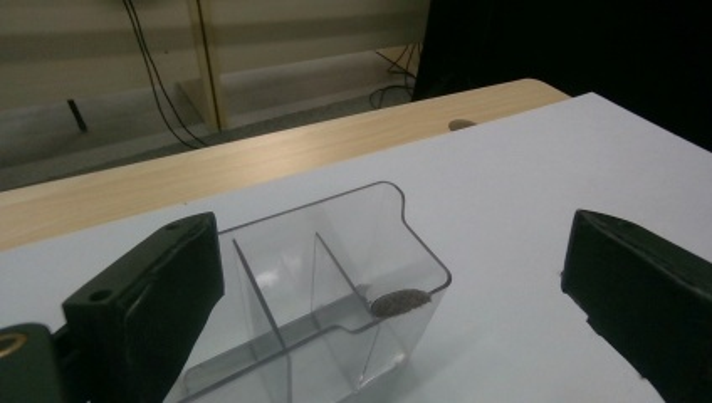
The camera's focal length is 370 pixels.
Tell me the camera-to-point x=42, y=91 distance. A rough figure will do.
106 cm
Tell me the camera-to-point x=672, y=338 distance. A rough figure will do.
6 cm
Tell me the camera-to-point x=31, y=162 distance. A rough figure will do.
128 cm
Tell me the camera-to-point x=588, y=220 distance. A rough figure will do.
8 cm
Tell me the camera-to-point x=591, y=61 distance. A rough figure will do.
103 cm
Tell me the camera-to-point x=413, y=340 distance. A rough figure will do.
20 cm
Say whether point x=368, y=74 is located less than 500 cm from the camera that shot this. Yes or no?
yes
